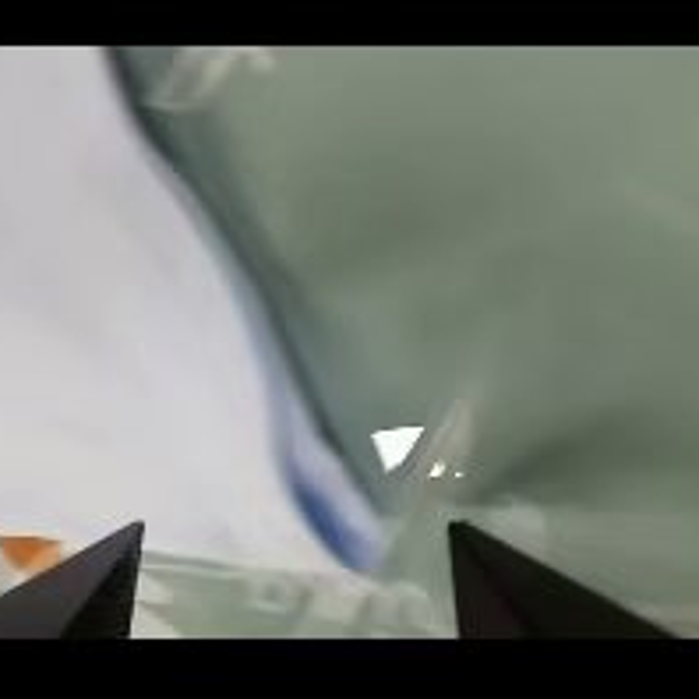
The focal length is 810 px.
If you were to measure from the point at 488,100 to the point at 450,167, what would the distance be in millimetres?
14

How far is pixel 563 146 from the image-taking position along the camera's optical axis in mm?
137

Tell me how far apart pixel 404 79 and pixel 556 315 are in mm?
51

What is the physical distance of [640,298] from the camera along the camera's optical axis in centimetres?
14.6

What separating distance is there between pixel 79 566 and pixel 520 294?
0.102m

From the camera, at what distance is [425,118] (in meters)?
0.144

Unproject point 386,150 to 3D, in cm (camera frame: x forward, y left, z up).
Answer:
(15.0, -0.7, 3.6)

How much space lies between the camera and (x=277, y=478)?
214mm

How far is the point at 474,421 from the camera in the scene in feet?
0.577

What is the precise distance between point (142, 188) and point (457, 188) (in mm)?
71

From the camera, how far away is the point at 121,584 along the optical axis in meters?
0.169

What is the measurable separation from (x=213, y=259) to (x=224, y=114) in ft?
0.110

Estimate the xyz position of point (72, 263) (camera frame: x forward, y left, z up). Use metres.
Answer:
(0.200, 0.069, 0.022)

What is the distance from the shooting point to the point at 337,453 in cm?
19.9

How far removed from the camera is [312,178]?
0.159 meters

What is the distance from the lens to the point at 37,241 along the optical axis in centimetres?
20.0

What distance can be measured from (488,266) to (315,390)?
0.055 metres

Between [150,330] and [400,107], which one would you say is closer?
[400,107]

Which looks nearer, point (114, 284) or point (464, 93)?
point (464, 93)

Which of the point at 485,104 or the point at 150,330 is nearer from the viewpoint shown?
the point at 485,104

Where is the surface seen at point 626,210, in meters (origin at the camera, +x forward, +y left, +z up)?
(0.138, -0.045, 0.023)
